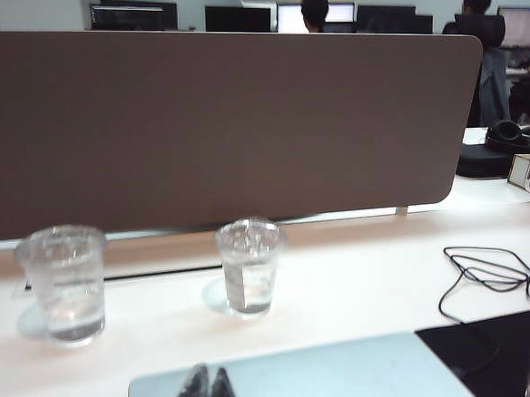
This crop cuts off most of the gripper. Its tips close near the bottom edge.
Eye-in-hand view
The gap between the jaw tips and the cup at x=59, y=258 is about 41cm.
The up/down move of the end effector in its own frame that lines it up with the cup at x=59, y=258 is 18cm down.
